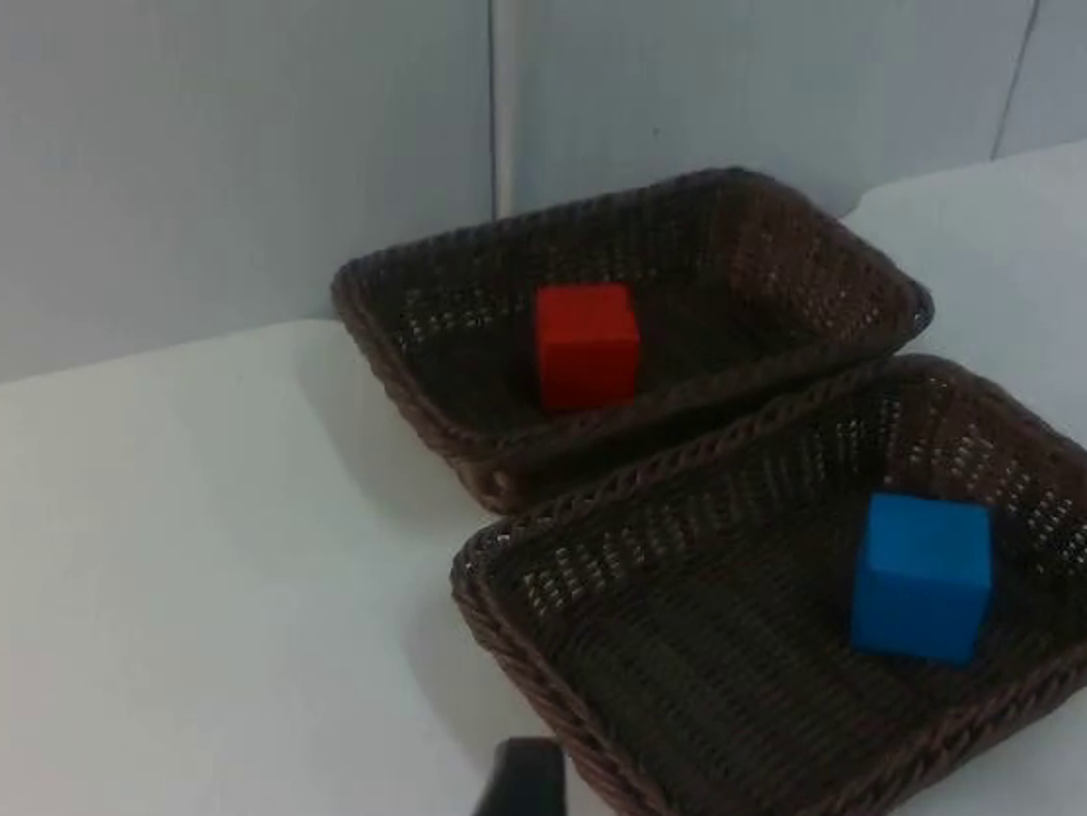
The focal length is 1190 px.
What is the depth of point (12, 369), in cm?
69.6
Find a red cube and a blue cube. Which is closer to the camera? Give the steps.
Red cube: at (586, 346), depth ≈ 61.7 cm
Blue cube: at (920, 574), depth ≈ 49.7 cm
Compare the depths: 49.7 < 61.7
Answer: blue cube
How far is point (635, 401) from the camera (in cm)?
57.7
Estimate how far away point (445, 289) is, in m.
0.689
